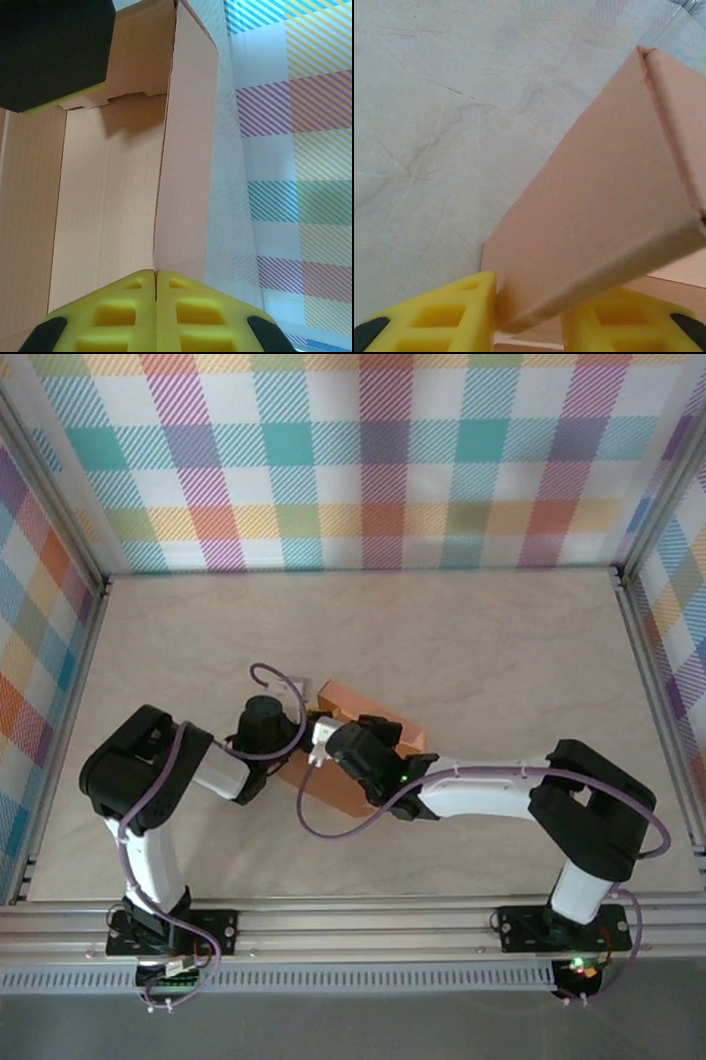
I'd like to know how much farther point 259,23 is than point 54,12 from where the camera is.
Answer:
38.8 cm
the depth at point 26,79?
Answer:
8.8 cm
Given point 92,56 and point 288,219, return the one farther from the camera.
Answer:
point 288,219
